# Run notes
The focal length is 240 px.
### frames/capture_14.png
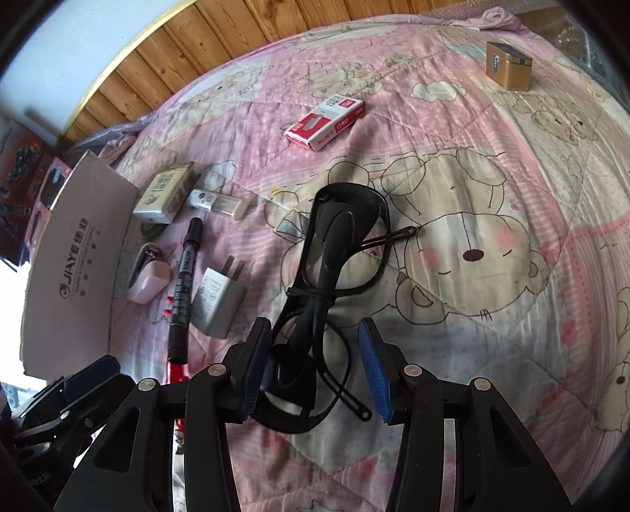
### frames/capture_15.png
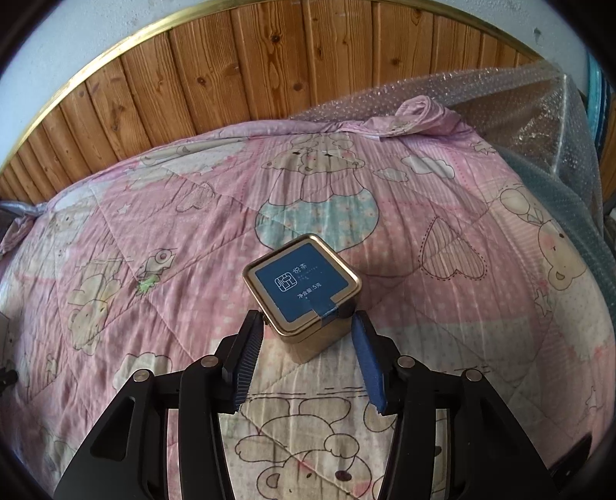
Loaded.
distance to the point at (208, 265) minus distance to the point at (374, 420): 77 millimeters.
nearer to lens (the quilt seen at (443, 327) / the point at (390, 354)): The point at (390, 354).
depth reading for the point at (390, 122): 268 millimeters.
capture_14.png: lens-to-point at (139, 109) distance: 449 millimeters.
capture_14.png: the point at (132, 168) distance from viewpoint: 372 millimeters.
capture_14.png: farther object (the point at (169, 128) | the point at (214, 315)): The point at (169, 128).
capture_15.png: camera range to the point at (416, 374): 68 millimeters.
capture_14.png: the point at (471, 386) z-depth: 64 millimeters.
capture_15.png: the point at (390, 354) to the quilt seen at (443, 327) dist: 81 millimeters.
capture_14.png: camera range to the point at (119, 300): 229 millimeters.
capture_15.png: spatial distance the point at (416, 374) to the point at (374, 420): 66 millimeters.
